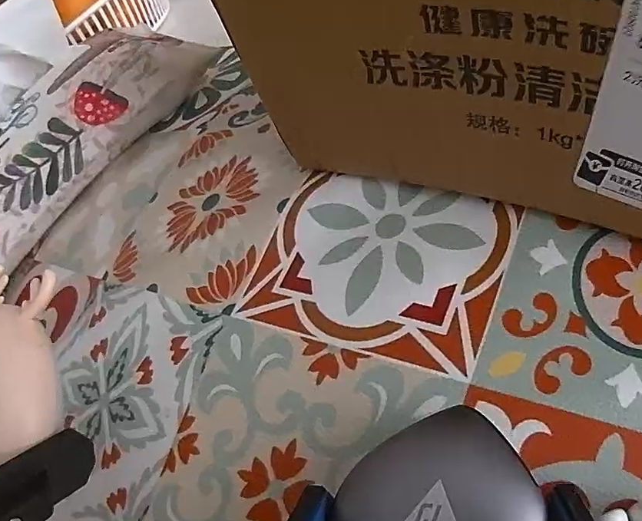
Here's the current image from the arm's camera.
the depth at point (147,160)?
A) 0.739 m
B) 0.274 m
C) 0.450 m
B)
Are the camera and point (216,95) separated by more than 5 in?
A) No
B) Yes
B)
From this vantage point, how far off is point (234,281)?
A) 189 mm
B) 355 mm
A)
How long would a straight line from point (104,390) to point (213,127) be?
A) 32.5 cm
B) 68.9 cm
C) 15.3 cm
C)
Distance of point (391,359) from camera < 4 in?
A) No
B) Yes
A)
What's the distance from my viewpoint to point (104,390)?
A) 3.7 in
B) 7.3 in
B)
